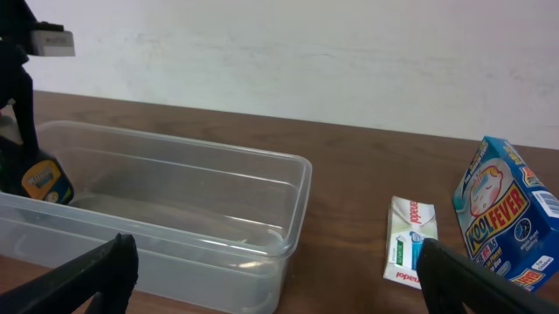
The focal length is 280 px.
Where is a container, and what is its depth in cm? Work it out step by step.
Position in the image: (297, 166)
Edges: (139, 290), (164, 135)
Size in the image = √((164 - 139)² + (290 - 135)²) = 157 px
Real size ≈ 15.9 cm
Distance from the camera = focal length × real size / size in the image = 280 × 15.9 / 157 = 28.4 cm
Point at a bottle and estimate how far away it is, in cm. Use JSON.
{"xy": [39, 178], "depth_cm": 28.1}
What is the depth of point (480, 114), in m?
0.55
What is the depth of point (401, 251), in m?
0.28
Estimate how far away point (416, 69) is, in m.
0.53
